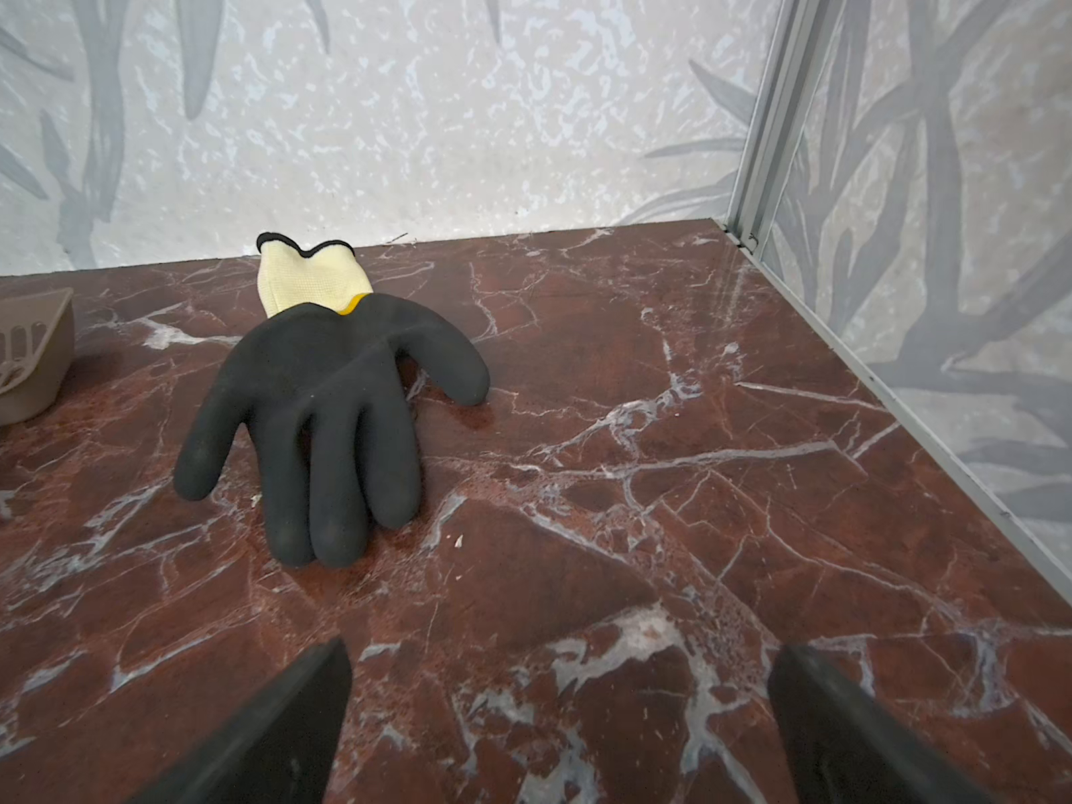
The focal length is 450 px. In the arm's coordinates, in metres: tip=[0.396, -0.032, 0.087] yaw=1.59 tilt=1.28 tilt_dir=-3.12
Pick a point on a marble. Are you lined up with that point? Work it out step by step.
Marble: at (685, 504)
Where the gripper would land if lowered straight down: (560, 759)
Offset right in the image ≈ 0.061 m
Offset up in the image ≈ 0.095 m
Image right, in the arm's axes = (cos(yaw), sin(yaw)) = (cos(1.59), sin(1.59)) = (-0.019, 1.000)
Image up, in the arm's axes = (-sin(yaw), cos(yaw)) = (-1.000, -0.019)
Move = offset right × image right + offset up × image up = 0.061 × (-0.019, 1.000) + 0.095 × (-1.000, -0.019) = (-0.096, 0.059) m
Target = tip + move = (0.396, -0.032) + (-0.096, 0.059) = (0.300, 0.027) m
Distance to move = √((-0.096)² + 0.059²) = 0.113 m
Lined up (within 0.02 m)? 0.113 ≥ 0.02, so no
